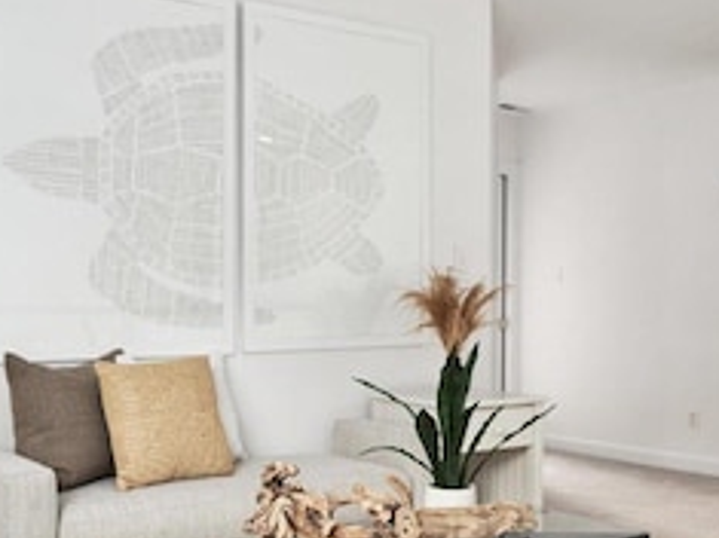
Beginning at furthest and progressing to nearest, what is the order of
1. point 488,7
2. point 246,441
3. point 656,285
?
1. point 656,285
2. point 488,7
3. point 246,441

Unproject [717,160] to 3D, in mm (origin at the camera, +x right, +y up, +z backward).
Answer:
(2178, 641, -6497)

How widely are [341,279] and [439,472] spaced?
165 cm

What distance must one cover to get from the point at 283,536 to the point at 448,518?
46 cm

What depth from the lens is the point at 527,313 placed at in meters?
7.66

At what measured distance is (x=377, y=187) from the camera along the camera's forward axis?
14.5ft

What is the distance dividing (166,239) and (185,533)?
118 centimetres

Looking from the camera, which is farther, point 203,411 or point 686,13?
point 686,13

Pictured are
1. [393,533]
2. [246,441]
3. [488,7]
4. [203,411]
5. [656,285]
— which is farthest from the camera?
[656,285]

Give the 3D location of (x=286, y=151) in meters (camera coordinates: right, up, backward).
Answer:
(-0.29, 0.45, -4.13)

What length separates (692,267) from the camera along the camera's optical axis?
6602mm

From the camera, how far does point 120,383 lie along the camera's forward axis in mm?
3224

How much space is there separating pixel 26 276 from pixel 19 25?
815mm

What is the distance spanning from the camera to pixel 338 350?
4.26 meters

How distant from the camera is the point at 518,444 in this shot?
13.6ft

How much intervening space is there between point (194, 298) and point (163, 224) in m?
0.29

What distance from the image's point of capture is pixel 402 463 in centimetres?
391

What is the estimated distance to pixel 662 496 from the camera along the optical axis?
18.6 ft

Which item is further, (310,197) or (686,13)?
(686,13)

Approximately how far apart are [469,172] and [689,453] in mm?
2890

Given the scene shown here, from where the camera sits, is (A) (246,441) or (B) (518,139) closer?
(A) (246,441)

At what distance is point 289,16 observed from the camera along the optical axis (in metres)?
4.18

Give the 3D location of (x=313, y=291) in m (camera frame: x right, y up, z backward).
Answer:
(-0.18, -0.10, -4.19)
